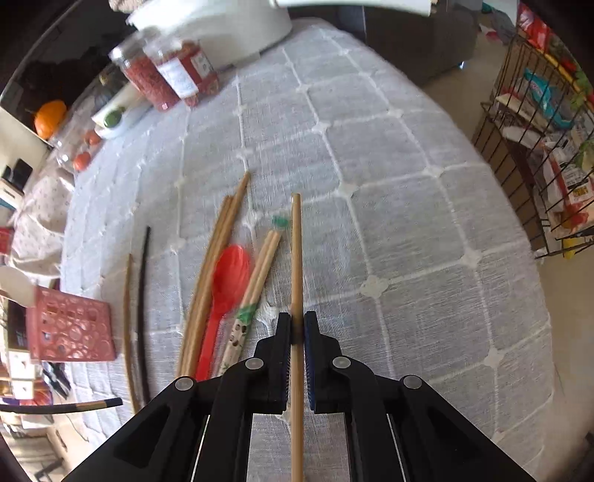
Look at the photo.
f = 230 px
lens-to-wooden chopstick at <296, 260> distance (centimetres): 13.4
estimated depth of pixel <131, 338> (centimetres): 16.8
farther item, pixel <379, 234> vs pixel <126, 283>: pixel <126, 283>
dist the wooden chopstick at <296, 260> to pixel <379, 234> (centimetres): 5.7
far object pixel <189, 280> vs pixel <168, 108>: pixel <168, 108>
